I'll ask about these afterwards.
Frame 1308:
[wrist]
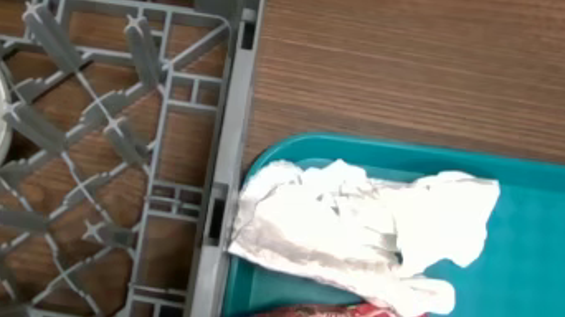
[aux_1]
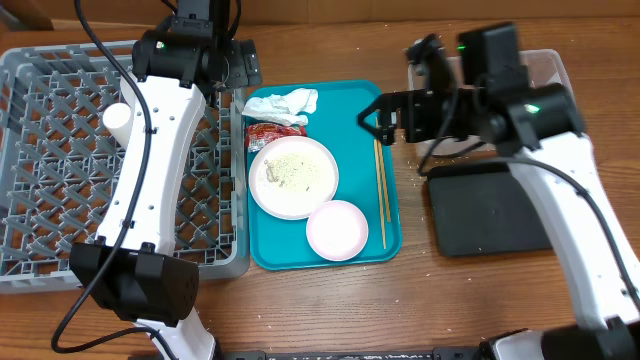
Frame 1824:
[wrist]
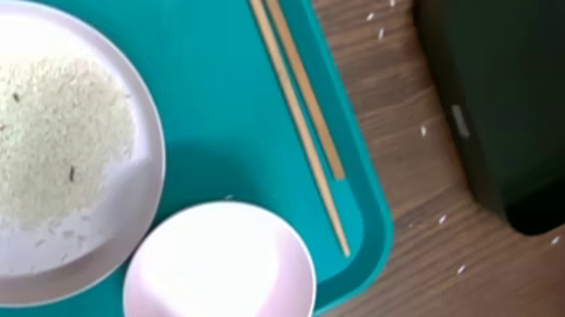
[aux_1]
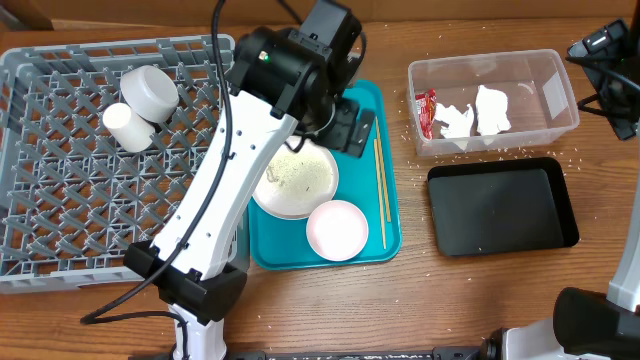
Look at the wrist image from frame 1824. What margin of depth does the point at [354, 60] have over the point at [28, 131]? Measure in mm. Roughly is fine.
It's 69mm farther away.

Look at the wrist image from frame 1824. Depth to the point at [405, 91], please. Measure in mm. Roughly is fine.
It's about 391mm away.

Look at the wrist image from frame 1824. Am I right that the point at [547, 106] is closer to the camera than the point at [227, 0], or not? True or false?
false

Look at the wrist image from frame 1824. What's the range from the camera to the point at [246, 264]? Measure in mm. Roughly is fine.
Roughly 359mm from the viewpoint.

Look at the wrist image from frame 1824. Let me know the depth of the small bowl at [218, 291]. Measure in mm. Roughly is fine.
It's about 358mm away.

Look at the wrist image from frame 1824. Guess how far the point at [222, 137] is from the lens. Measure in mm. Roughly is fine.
356mm, roughly.

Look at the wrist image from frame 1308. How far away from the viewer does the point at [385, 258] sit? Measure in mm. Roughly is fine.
322mm or so.

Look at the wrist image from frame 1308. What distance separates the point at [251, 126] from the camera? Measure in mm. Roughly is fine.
Close to 361mm.

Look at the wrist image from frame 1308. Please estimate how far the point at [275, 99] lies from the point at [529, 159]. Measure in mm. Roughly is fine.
Just about 171mm.

